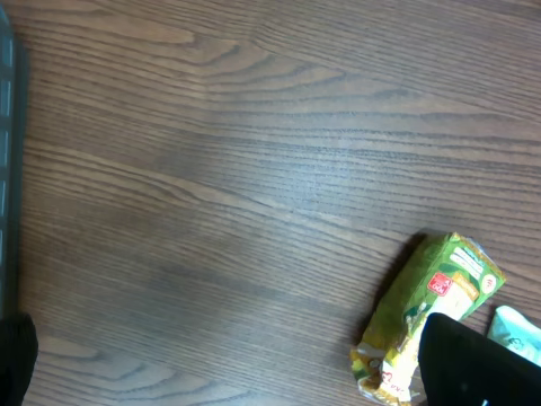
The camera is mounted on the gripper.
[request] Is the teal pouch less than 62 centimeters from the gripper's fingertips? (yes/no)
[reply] yes
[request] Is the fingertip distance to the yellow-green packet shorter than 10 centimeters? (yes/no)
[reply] no
